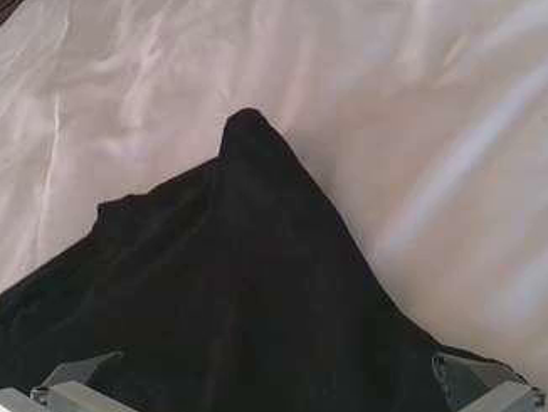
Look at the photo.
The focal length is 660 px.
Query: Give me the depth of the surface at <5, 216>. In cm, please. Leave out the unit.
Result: 56.5
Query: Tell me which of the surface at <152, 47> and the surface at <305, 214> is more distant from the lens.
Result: surface at <152, 47>
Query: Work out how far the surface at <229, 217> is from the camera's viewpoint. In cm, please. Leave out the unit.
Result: 37.6
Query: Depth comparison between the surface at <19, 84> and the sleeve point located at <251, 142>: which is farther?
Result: surface at <19, 84>
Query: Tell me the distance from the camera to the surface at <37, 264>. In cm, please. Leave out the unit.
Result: 46.6
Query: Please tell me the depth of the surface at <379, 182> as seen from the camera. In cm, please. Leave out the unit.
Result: 33.6
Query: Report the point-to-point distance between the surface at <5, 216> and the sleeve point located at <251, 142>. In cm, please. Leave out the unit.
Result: 29.0
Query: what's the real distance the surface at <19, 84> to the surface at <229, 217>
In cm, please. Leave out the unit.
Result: 56.1
